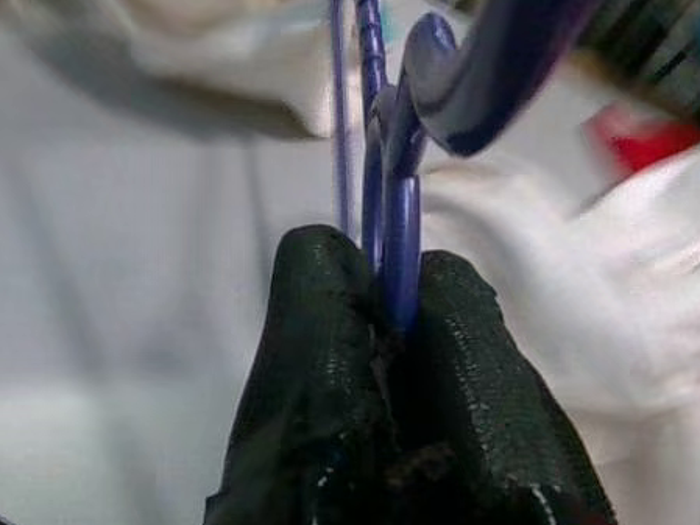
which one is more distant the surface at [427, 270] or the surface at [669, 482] the surface at [669, 482]
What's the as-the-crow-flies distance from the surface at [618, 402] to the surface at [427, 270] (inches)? 6.5 inches
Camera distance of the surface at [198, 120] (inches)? 12.4 inches
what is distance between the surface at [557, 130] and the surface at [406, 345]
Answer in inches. 19.5 inches
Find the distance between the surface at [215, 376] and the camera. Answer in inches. 8.3 inches
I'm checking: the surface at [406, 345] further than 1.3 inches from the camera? yes
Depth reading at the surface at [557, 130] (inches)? 20.7 inches
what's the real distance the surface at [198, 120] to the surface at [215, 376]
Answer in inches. 6.1 inches
